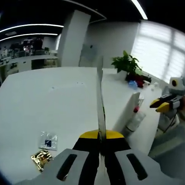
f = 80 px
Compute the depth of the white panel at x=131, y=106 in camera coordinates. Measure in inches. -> 6.5
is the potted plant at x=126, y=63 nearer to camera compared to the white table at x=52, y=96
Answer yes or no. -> No.
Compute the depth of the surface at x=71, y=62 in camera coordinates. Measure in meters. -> 2.622
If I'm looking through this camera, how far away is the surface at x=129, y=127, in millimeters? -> 196
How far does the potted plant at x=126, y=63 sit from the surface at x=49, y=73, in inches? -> 34.8
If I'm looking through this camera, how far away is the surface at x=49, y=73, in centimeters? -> 70.8
